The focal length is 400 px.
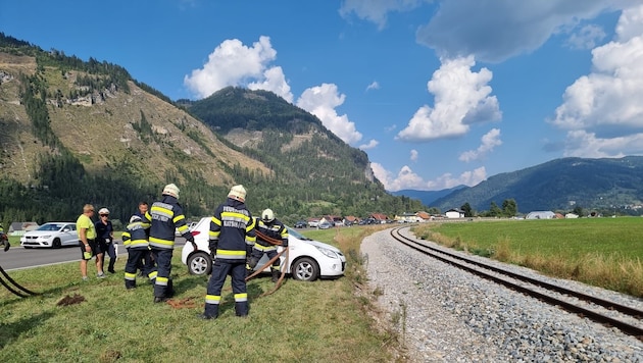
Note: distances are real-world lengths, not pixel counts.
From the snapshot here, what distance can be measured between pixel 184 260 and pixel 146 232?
9.52ft

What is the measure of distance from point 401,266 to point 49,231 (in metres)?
20.8

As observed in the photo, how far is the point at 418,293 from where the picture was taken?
39.6ft

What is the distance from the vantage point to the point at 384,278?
14.8 meters

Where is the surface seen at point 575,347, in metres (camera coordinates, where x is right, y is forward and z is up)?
(4.15, 6.54, -2.71)

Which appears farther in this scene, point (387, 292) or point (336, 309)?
point (387, 292)

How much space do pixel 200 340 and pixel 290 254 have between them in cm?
548

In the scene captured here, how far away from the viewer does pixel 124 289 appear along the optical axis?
9203mm

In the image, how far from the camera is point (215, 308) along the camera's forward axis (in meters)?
6.93

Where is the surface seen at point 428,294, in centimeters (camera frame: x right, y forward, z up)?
(317, 1188, -335)

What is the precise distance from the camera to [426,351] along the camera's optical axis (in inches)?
272

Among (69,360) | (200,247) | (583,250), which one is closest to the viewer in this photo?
(69,360)

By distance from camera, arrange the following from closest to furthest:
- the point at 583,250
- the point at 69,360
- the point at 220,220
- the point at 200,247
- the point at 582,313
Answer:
the point at 69,360, the point at 220,220, the point at 582,313, the point at 200,247, the point at 583,250

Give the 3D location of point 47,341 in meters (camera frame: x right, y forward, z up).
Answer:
(-3.83, 5.59, -2.23)

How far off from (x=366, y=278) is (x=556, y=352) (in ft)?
26.9

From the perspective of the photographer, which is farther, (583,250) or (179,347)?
(583,250)

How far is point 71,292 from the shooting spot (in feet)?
29.2

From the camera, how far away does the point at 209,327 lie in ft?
21.1

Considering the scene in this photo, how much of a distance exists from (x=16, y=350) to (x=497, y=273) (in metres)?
14.8

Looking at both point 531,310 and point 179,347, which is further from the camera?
point 531,310

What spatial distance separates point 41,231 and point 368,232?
36.3 m

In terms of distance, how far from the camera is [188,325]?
255 inches

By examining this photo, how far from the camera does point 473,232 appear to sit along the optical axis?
45719mm
